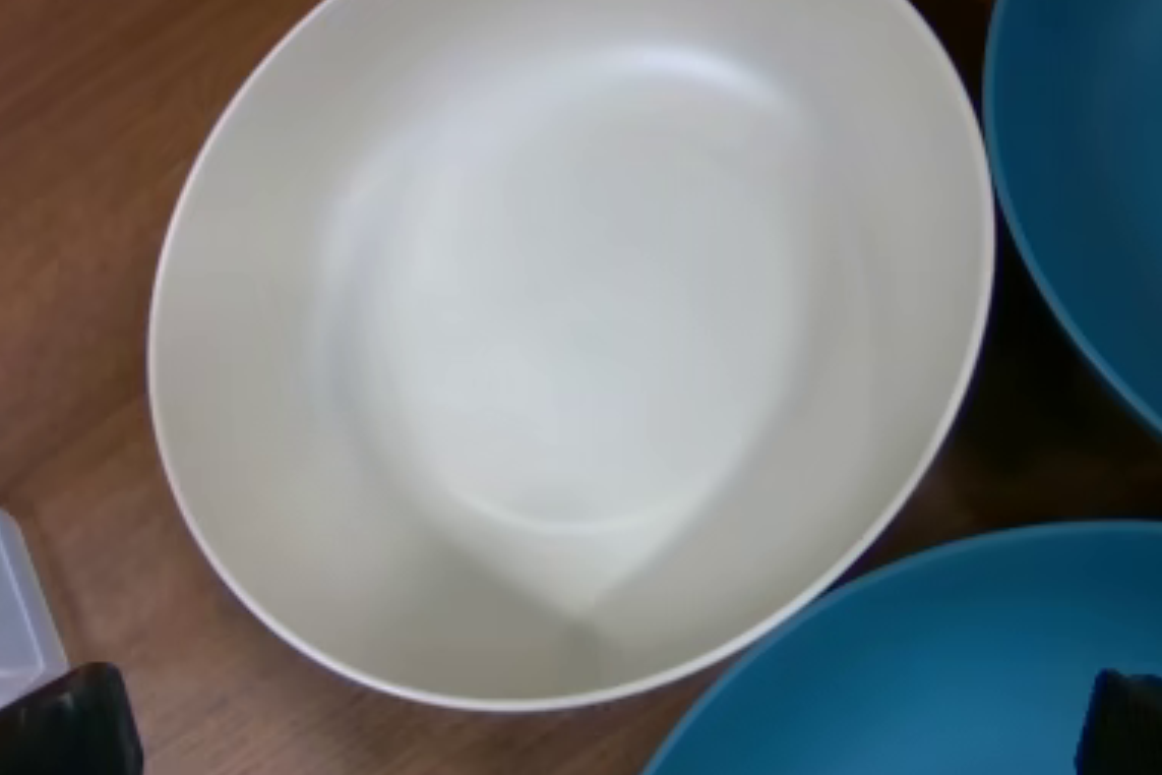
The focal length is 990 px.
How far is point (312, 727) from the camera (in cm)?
25.3
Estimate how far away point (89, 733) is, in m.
0.086
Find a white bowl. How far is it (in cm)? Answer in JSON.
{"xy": [577, 254], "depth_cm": 27.7}
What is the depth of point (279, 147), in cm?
27.2
